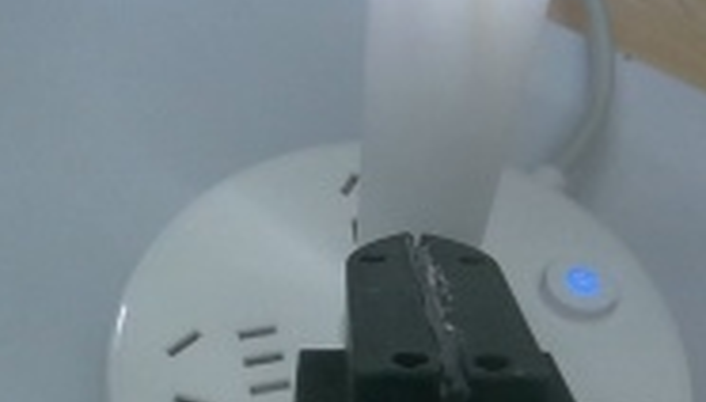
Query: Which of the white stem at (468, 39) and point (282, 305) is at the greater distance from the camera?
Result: point (282, 305)
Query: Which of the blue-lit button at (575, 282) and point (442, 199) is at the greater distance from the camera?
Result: blue-lit button at (575, 282)
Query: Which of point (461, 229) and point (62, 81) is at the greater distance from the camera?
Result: point (62, 81)
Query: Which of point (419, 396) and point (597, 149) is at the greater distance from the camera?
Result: point (597, 149)
